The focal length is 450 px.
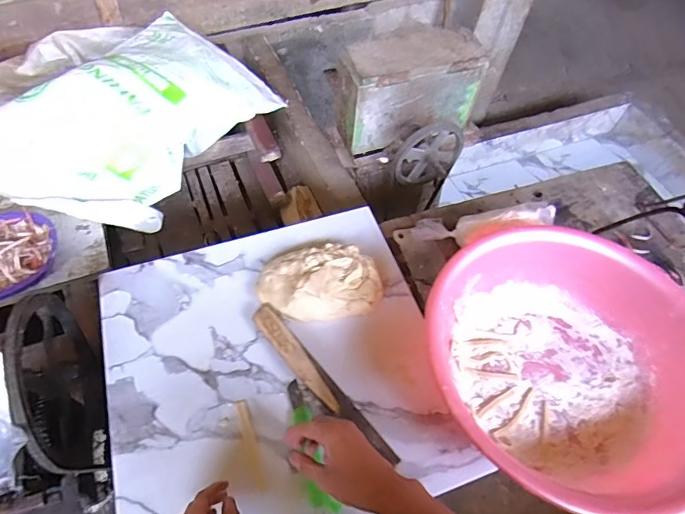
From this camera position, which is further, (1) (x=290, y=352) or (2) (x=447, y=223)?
(2) (x=447, y=223)

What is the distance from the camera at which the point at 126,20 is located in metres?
1.419

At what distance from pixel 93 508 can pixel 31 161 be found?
75.3 centimetres

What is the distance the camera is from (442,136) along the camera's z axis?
1.145 m

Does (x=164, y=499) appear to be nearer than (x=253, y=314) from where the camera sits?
Yes

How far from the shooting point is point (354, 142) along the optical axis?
1163 mm

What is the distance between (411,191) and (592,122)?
1437 millimetres

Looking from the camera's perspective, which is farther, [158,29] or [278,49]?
[278,49]

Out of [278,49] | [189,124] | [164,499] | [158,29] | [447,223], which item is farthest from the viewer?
[278,49]

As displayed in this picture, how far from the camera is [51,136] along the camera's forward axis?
103.6cm

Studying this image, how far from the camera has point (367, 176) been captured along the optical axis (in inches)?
49.16

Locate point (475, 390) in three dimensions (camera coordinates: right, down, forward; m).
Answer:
(0.206, 0.207, 0.702)

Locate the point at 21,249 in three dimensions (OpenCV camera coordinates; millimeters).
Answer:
(-661, -14, 933)

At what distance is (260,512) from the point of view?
58.5cm

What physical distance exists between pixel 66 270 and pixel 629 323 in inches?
44.26

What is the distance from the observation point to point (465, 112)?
1.249 m

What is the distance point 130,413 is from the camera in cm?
64.5

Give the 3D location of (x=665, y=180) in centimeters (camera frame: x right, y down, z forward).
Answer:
(156.8, -37.0, 219.9)

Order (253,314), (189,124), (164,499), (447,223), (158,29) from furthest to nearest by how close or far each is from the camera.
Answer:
(158,29) → (189,124) → (447,223) → (253,314) → (164,499)

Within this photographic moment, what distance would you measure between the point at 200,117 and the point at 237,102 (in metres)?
0.118

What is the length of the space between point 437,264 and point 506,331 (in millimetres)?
170

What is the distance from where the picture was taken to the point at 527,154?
7.168 ft

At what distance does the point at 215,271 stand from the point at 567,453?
24.38 inches
